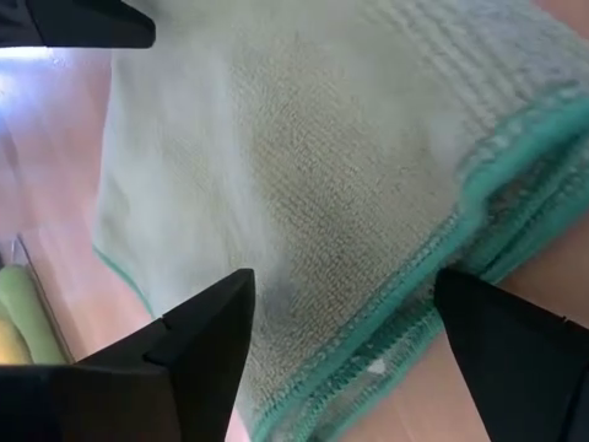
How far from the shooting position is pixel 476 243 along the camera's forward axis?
94 mm

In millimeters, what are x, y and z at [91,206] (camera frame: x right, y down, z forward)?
(-136, -9, 270)

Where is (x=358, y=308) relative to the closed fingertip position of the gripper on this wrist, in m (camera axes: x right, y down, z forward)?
(0.004, 0.006, 0.008)

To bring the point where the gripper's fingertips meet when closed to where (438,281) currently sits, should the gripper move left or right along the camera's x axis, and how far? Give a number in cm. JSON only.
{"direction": "right", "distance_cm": 2.4}

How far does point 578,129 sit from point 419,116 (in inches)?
1.37

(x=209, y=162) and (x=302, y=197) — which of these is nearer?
(x=302, y=197)

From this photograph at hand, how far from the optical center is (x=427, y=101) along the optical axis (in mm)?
96

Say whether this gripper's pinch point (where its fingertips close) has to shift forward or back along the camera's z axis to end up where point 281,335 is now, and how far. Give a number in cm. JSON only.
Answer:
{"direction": "forward", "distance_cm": 2.6}

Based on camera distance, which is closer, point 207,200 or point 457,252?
point 457,252

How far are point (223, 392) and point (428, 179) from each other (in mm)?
68

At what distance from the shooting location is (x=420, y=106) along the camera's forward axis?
0.098 meters

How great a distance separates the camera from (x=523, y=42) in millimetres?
80

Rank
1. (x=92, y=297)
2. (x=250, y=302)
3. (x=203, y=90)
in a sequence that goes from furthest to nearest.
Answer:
(x=92, y=297), (x=203, y=90), (x=250, y=302)

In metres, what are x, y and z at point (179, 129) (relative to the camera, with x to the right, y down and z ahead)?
(-0.050, -0.040, 0.177)

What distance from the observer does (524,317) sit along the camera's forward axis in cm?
7.6

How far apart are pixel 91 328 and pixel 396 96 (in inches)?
12.65

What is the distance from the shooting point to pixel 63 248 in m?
0.335

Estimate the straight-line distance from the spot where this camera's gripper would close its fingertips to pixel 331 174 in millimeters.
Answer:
36

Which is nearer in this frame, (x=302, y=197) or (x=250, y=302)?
(x=250, y=302)

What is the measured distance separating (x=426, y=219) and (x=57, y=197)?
12.12 inches

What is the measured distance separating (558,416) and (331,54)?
0.102m

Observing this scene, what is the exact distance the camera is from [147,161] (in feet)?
0.657

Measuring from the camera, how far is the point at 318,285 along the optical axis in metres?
0.126

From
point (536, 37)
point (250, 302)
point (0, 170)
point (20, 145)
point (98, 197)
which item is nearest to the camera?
point (536, 37)

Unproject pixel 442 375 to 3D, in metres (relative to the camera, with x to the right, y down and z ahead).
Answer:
(0.043, 0.044, 0.112)

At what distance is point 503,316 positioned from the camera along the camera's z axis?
77 millimetres

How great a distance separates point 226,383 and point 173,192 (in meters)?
0.123
